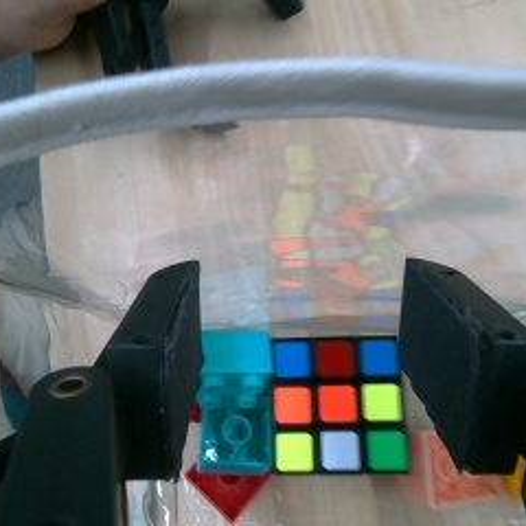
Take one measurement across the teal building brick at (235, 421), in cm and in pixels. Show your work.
Real size ~ 6.0 cm
Edge pixels: (235, 332), (235, 474)
Apparent size = 474 - 332 = 142 px
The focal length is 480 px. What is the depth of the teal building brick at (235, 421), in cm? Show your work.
Depth = focal length * real size / apparent size = 480 * 6.0 / 142 = 20.3 cm
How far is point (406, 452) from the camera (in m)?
0.189
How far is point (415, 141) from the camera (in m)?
0.287
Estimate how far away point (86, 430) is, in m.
0.058
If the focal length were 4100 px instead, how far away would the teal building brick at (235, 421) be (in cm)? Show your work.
Depth = focal length * real size / apparent size = 4100 * 6.0 / 142 = 173.2 cm
